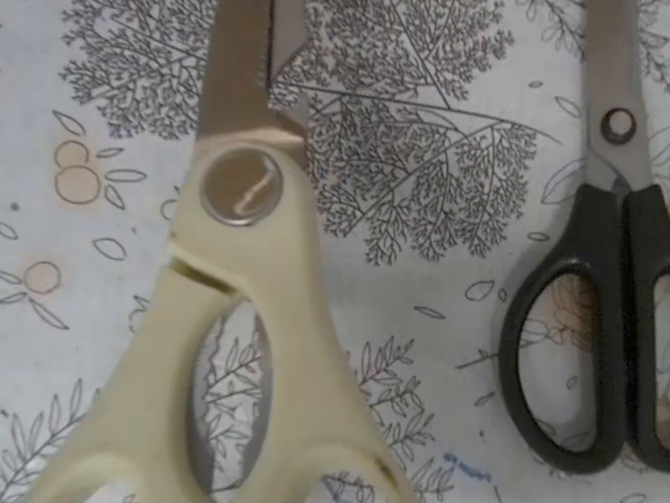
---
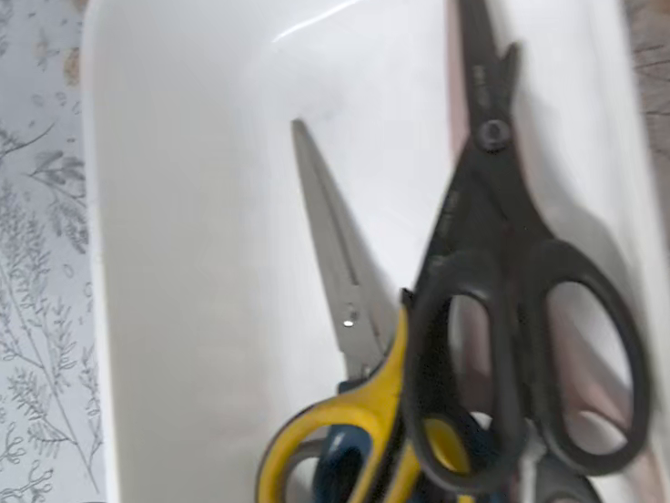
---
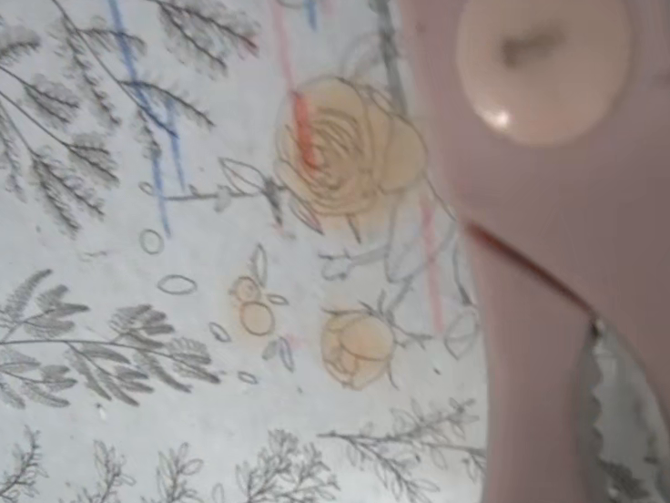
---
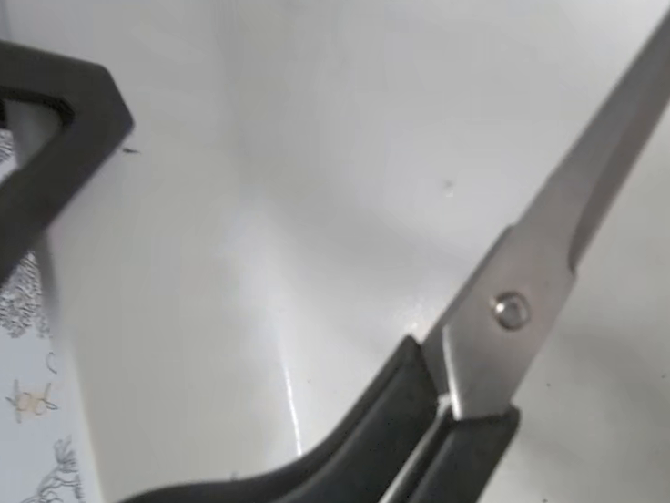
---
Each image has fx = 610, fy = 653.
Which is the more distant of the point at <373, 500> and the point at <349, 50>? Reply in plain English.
Between the point at <349, 50> and the point at <373, 500>, the one that lies farther from the camera is the point at <349, 50>.
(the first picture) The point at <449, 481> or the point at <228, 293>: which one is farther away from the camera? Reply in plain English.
Of the point at <449, 481> and the point at <228, 293>, the one sitting further away is the point at <449, 481>.
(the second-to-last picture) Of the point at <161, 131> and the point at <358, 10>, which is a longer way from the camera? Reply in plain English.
Measured from the camera, the farther of the point at <161, 131> and the point at <358, 10> is the point at <161, 131>.
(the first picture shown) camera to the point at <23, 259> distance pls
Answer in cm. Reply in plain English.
The depth of the point at <23, 259> is 17.8 centimeters.
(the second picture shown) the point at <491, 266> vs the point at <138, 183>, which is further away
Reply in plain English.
Ranking the point at <491, 266> and the point at <138, 183> by depth, the farther comes out as the point at <138, 183>.
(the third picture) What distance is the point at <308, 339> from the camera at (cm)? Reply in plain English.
The point at <308, 339> appears at a camera distance of 14.3 centimeters.
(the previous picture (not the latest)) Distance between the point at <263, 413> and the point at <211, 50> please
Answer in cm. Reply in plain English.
The distance of the point at <263, 413> from the point at <211, 50> is about 7.7 centimeters.
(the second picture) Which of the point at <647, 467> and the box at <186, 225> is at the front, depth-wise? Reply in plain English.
Looking at the point at <647, 467> and the box at <186, 225>, what sits nearer the lens is the point at <647, 467>.
